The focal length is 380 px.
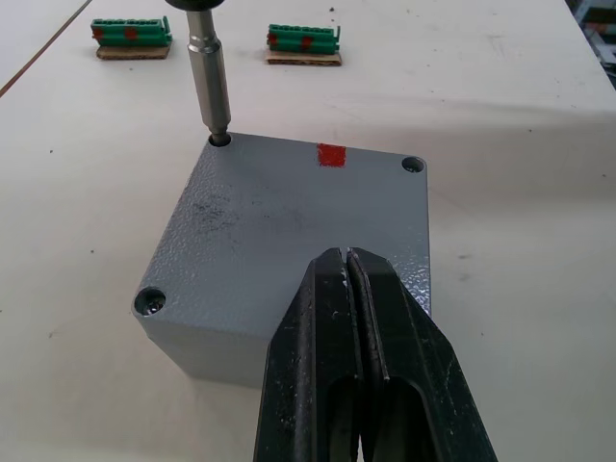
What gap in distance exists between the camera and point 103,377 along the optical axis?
0.442ft

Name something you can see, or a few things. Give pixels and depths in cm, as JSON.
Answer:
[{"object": "lid", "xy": [289, 222], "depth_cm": 11.2}]

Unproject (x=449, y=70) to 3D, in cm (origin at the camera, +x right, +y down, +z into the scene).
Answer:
(9.9, -11.2, 26.3)

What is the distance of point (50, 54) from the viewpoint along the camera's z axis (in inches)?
9.69

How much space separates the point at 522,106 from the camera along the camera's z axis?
0.24 metres

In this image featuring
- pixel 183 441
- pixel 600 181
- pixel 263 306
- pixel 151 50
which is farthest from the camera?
pixel 151 50

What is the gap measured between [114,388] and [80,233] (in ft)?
0.24

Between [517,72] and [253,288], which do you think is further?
[517,72]

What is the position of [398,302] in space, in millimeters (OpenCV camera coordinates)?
(17, 13, 70)

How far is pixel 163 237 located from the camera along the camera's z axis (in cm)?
10.7

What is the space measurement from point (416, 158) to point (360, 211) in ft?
0.10

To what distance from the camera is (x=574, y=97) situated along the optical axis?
25.4 cm

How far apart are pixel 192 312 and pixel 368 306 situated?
4.7 cm

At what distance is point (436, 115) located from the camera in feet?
0.76

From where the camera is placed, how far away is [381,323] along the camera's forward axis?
0.07 m

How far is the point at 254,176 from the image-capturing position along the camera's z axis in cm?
12.1

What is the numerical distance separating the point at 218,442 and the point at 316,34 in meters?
0.24

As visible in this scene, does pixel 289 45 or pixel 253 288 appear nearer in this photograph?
pixel 253 288
